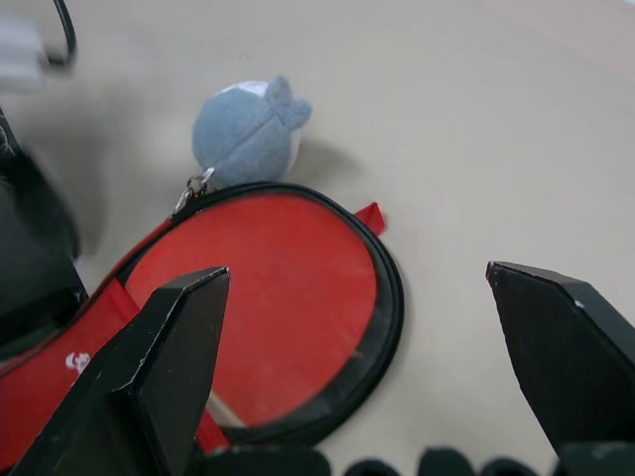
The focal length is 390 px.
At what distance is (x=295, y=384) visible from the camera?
22.3 cm

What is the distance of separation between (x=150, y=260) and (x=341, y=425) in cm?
16.1

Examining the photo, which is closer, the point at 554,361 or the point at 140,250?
the point at 554,361

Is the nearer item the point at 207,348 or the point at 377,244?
the point at 207,348

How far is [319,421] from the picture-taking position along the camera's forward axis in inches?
8.41

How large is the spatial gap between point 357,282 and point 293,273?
0.042 metres

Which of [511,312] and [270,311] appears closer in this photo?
[511,312]

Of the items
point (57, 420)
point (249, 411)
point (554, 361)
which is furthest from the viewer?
point (249, 411)

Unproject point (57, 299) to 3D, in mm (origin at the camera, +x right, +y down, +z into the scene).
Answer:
(-160, 39, 243)

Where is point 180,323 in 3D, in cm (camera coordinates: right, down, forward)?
(-2.4, 1.5, 7.1)

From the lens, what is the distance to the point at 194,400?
3.02 inches

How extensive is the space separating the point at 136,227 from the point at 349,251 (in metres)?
0.159

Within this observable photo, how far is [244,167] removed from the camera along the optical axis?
0.289 m

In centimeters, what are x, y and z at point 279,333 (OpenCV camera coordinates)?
(-2.0, 5.8, 23.7)

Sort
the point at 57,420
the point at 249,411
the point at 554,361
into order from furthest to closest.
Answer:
the point at 249,411 → the point at 554,361 → the point at 57,420

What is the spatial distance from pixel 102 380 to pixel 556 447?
8.2cm

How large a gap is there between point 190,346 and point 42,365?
201 mm

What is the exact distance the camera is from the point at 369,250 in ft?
0.870

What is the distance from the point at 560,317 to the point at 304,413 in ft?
0.563

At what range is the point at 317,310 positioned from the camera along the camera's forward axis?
0.244m

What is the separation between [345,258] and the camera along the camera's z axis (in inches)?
10.31

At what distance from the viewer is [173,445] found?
0.217ft

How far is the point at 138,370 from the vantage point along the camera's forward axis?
59 mm
